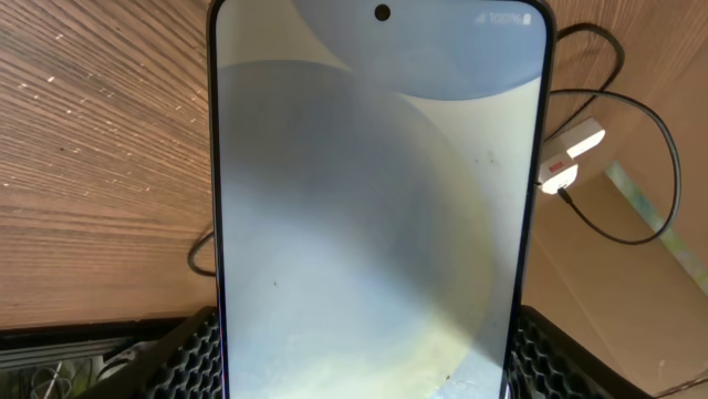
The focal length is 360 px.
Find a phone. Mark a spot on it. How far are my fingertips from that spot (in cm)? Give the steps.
Where the fingertips would meet: pixel (351, 327), depth ≈ 9.5 cm
Phone: pixel (377, 95), depth ≈ 7.5 cm
Forward = object depth − fingertip depth = 7.5 − 9.5 = -2.0 cm
Right of the fingertips ≈ 0.6 cm
Down from the fingertips ≈ -5.5 cm
Total distance = √(forward² + right² + down²) = √((-2.0)² + 0.6² + (-5.5)²) = 5.9 cm
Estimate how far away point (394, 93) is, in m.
0.075
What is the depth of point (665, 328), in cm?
73.1
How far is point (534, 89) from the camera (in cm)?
7.5
